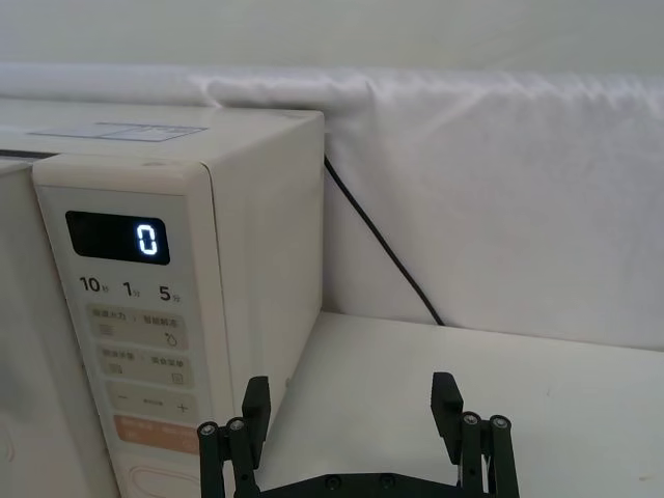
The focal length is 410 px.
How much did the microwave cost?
I can't tell from the photo.
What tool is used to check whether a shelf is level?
A spirit level.
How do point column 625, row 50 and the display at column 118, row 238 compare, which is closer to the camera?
display at column 118, row 238
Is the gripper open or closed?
The gripper is open.
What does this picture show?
A black two-fingered gripper is in front of a white microwave on a white surface, with a black cord and a pale cloth behind it.
